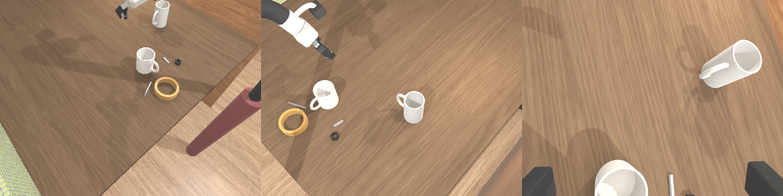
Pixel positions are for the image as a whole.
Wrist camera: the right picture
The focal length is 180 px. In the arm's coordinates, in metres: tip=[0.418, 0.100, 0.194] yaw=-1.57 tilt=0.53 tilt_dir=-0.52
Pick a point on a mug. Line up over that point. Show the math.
Mug: at (732, 69)
Spot straight below the gripper: (613, 149)
Gap right in the picture ≈ 0.205 m
Gap up in the picture ≈ 0.140 m
Picture right, in the arm's axes = (cos(yaw), sin(yaw)) = (cos(-1.57), sin(-1.57)) = (0.001, -1.000)
Picture up, in the arm's axes = (-sin(yaw), cos(yaw)) = (1.000, 0.001)
Move = gap right · picture right + gap up · picture up = 0.205 · (0.001, -1.000) + 0.140 · (1.000, 0.001) = (0.140, -0.205) m
New position = tip + move = (0.418, 0.100) + (0.140, -0.205) = (0.558, -0.105) m
Length of the move = √(0.140² + (-0.205)²) = 0.248 m
Lined up before the move (within 0.02 m)? 0.248 ≥ 0.02, so no
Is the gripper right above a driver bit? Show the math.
Driver bit: at (671, 185)
Spot straight below the gripper: (613, 149)
Gap right in the picture ≈ 0.108 m
Gap up in the picture ≈ -0.069 m
Picture right, in the arm's axes = (cos(yaw), sin(yaw)) = (cos(-1.57), sin(-1.57)) = (0.001, -1.000)
Picture up, in the arm's axes = (-sin(yaw), cos(yaw)) = (1.000, 0.001)
Move = gap right · picture right + gap up · picture up = 0.108 · (0.001, -1.000) + (-0.069) · (1.000, 0.001) = (-0.069, -0.108) m
New position = tip + move = (0.418, 0.100) + (-0.069, -0.108) = (0.349, -0.008) m
Length of the move = √((-0.069)² + (-0.108)²) = 0.128 m
Lined up (within 0.02 m)? 0.128 ≥ 0.02, so no
